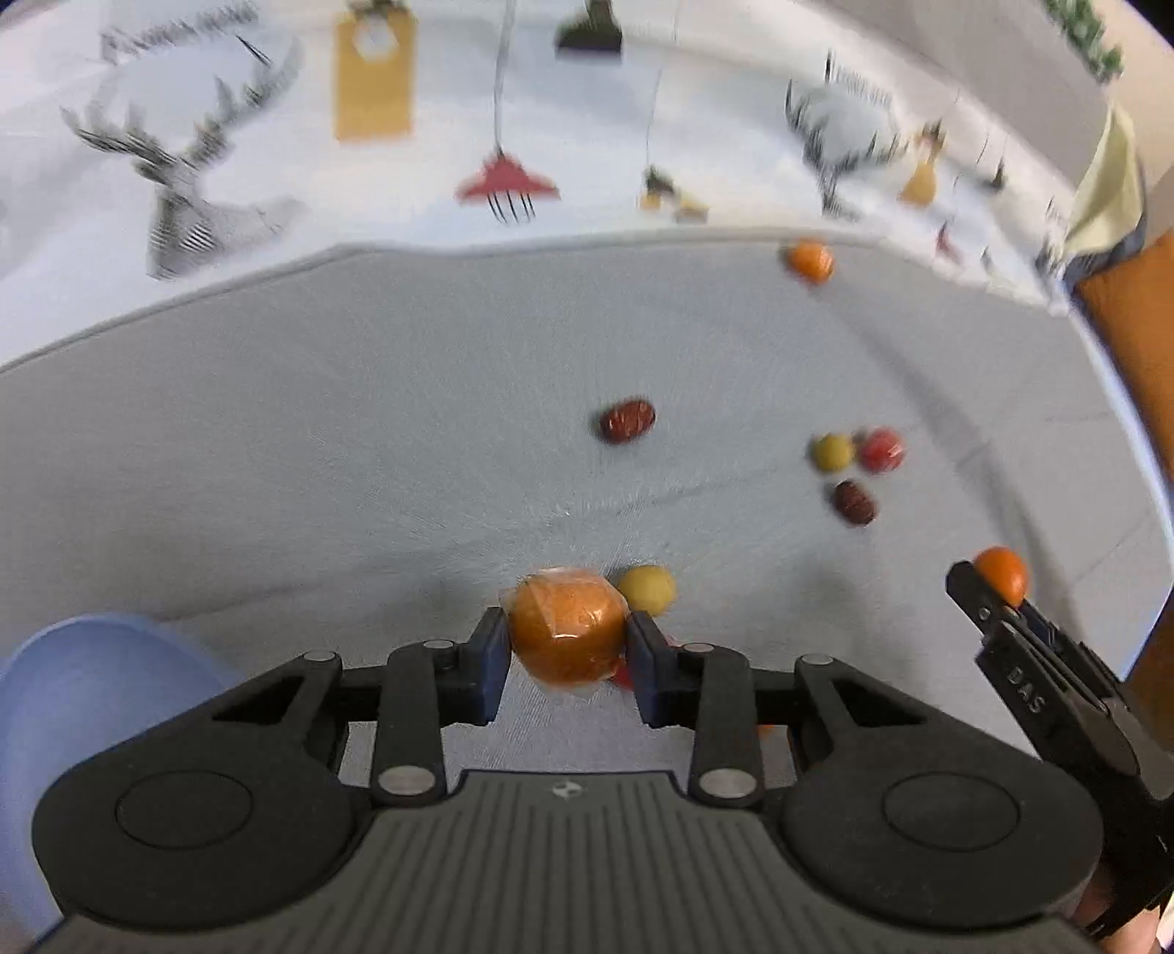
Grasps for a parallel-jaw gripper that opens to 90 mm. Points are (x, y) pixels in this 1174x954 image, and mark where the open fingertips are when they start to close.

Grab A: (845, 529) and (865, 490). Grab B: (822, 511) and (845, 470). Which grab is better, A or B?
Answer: A

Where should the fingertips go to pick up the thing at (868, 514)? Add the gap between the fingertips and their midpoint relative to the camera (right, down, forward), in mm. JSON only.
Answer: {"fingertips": [[850, 539], [858, 475]], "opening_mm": 51, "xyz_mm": [183, 10, 320]}

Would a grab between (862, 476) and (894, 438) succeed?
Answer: Yes

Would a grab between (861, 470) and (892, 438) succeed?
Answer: Yes

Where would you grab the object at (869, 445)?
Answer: [[858, 425], [898, 485]]

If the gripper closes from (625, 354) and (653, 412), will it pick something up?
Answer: No

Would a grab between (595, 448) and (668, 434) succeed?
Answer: No

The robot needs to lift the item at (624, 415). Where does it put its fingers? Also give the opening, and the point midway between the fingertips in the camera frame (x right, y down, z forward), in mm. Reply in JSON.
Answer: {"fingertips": [[611, 393], [641, 456]], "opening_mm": 42, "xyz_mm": [30, -37, 302]}

